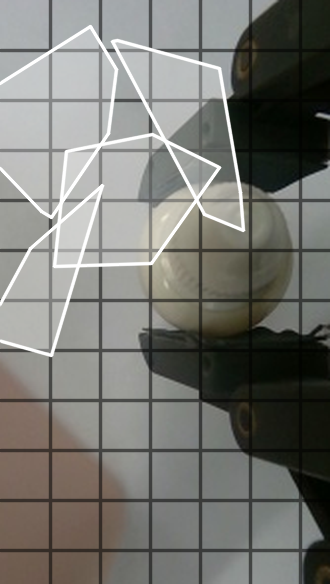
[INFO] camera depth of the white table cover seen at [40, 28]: 0.19 m
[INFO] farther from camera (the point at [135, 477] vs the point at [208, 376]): The point at [135, 477]
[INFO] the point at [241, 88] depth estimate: 0.07 m
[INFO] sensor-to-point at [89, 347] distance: 0.18 m
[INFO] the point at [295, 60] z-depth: 0.06 m
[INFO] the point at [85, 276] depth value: 0.18 m
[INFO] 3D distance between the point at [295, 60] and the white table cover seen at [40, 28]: 0.18 m
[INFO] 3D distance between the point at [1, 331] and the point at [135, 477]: 0.09 m
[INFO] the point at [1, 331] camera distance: 0.19 m
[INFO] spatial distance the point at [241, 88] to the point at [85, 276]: 0.12 m
